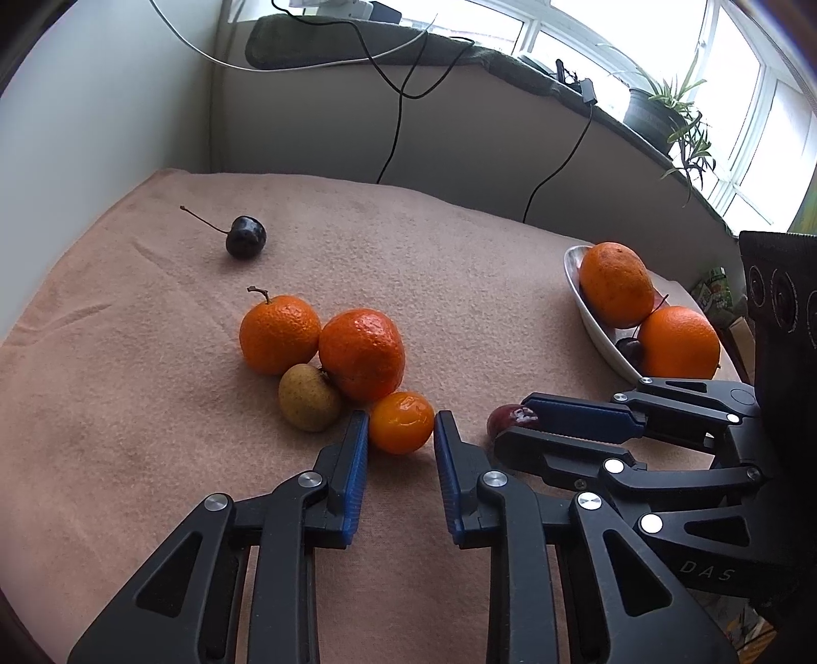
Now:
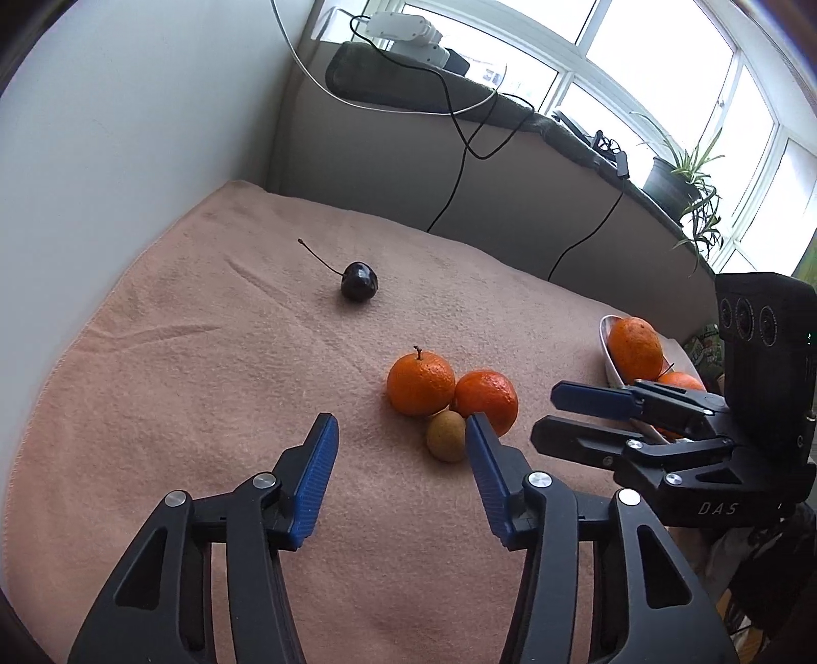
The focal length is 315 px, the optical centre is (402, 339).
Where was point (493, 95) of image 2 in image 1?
[422, 34]
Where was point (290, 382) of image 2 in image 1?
[153, 347]
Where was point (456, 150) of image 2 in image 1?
[389, 97]
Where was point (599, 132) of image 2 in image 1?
[558, 62]
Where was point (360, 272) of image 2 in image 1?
[242, 226]
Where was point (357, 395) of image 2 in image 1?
[213, 354]
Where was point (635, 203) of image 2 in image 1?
[608, 130]
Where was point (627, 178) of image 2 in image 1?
[594, 103]
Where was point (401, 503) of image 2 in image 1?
[238, 479]
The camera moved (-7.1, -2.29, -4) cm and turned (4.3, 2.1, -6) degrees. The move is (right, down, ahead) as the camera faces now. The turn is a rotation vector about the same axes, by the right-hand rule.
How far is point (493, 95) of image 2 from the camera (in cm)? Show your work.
Match in image 1: (422, 34)
Lens distortion: too large to triangulate
Estimated depth ~ 32.1 cm
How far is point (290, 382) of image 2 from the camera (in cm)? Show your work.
Match in image 1: (153, 347)
Lens distortion: too large to triangulate
Estimated depth ~ 15.7 cm
